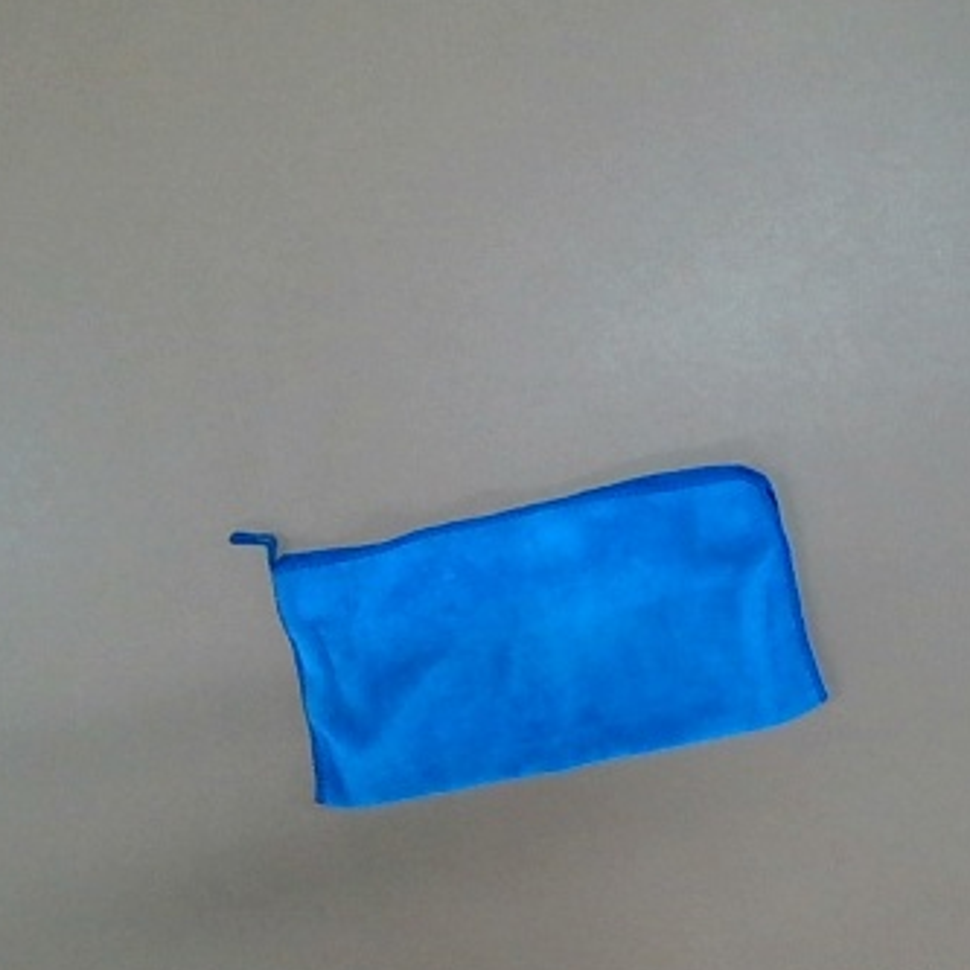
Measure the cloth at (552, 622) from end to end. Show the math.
Physical size ≈ 28.0 cm
Opposite edges: (300, 670), (792, 577)
Apparent size = √((792 − 300)² + (670 − 577)²) = 501 px
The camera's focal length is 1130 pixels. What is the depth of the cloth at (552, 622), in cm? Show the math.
Depth = focal length × physical size / apparent size = 1130 × 28.0 / 501 = 63.2 cm
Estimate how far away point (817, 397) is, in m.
0.61
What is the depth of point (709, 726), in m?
0.64
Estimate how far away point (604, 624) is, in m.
0.63
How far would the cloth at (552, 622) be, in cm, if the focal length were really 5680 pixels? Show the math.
Depth = focal length × physical size / apparent size = 5680 × 28.0 / 501 = 317.4 cm
